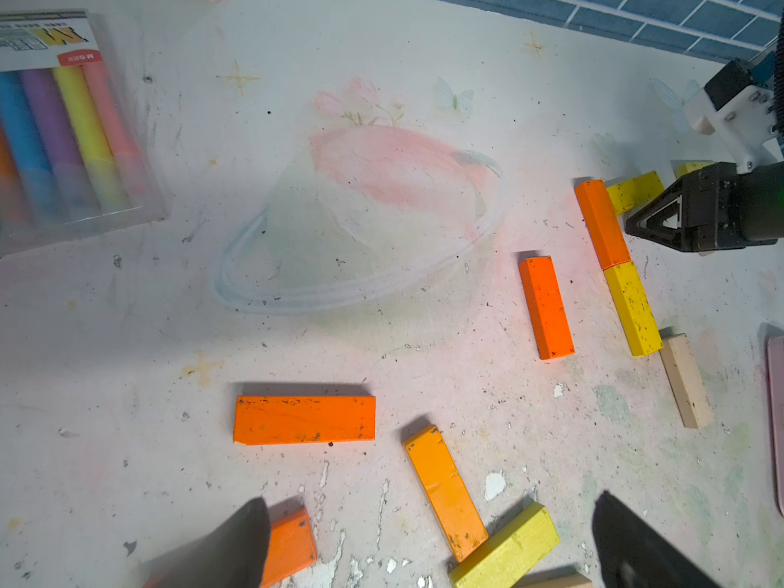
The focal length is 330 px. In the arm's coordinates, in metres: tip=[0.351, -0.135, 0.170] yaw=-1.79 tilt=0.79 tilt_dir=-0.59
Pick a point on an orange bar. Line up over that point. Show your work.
Orange bar: at (426, 448)
Going straight down, the gripper lands at: (359, 443)
Gap right in the picture: about 0.049 m
Gap up in the picture: about -0.005 m
Picture right, in the arm's axes = (cos(yaw), sin(yaw)) = (cos(-1.79), sin(-1.79)) = (-0.217, -0.976)
Picture up, in the arm's axes = (-sin(yaw), cos(yaw)) = (0.976, -0.217)
Move = gap right * picture right + gap up * picture up = 0.049 * (-0.217, -0.976) + (-0.005) * (0.976, -0.217) = (-0.016, -0.047) m
Target = tip + move = (0.351, -0.135) + (-0.016, -0.047) = (0.335, -0.182) m
Distance to move = sqrt((-0.016)^2 + (-0.047)^2) = 0.050 m
Lined up before the move (within 0.02 m)? 0.050 >= 0.02, so no
